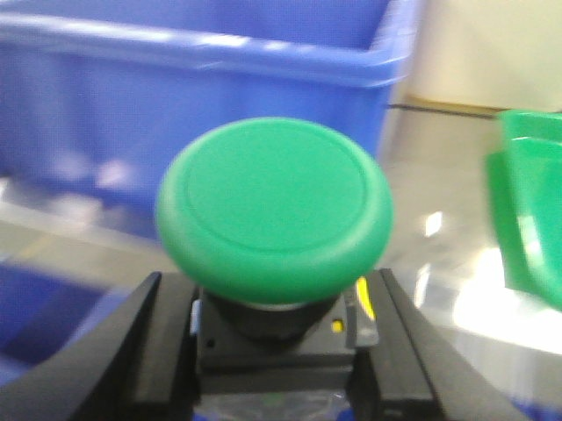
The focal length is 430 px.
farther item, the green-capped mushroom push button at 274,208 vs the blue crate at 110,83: the blue crate
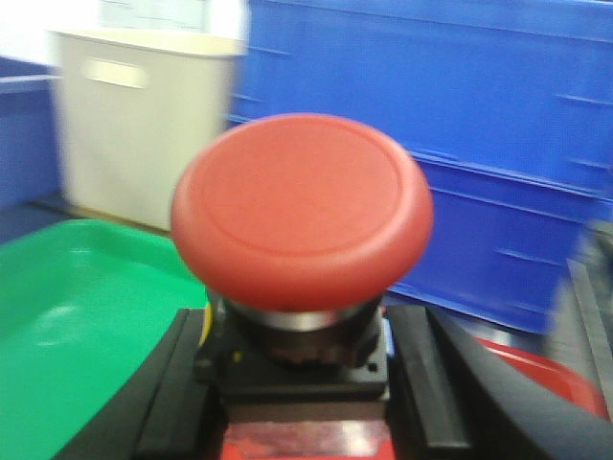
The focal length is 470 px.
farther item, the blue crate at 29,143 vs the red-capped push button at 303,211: the blue crate
